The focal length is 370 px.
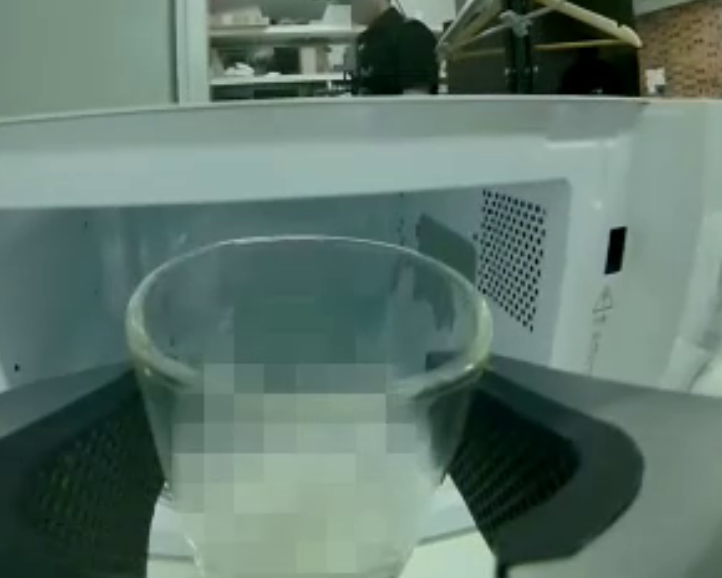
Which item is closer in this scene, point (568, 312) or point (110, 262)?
point (568, 312)

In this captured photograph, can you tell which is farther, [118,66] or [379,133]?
[118,66]

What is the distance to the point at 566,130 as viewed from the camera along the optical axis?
0.450 feet

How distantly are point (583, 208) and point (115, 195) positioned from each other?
18.9 cm

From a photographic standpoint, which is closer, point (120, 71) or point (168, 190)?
point (168, 190)

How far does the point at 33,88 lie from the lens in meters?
0.386

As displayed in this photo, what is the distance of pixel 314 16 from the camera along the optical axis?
290.2cm

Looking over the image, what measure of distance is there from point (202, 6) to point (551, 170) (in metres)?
0.558

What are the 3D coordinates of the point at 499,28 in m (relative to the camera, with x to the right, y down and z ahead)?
(0.267, -0.447, 0.556)

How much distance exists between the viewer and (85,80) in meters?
0.413

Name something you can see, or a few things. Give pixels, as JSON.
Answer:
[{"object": "cup", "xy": [307, 397]}]

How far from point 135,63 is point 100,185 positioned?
492 mm

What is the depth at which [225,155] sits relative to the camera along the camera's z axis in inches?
4.65

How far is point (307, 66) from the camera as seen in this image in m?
2.918

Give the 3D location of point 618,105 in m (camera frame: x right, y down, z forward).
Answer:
(0.115, -0.071, 0.137)

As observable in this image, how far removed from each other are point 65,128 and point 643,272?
24.9 centimetres

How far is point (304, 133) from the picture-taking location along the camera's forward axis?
120 mm

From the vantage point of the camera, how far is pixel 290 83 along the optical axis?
2821 mm
